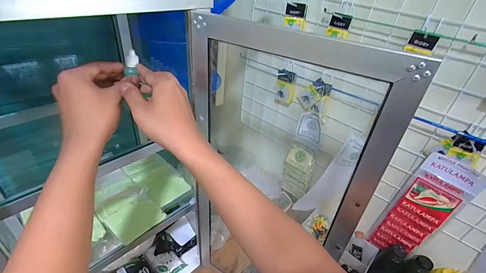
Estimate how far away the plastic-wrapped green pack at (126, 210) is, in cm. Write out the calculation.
Opposite edges: (107, 228), (151, 198)
True size ≈ 11.5 cm
Size in the image = √((151 - 107)² + (228 - 198)²) = 53 px
Focal length ≈ 250 px
Distance from the camera = focal length · true size / size in the image = 250 · 11.5 / 53 = 54.2 cm
